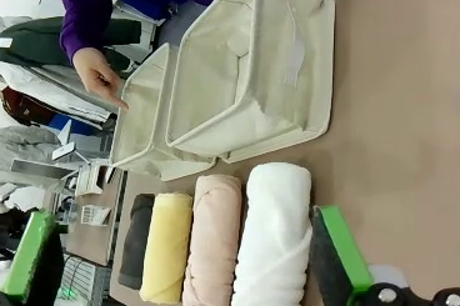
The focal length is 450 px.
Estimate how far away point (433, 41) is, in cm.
44.2
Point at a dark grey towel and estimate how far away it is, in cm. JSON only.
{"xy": [136, 225], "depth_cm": 94.6}
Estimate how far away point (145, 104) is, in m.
1.067
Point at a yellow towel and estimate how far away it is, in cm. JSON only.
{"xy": [164, 259], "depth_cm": 80.3}
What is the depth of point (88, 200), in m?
2.399
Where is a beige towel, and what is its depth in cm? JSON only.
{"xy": [216, 199], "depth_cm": 67.3}
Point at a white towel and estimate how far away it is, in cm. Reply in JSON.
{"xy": [275, 240], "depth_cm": 50.4}
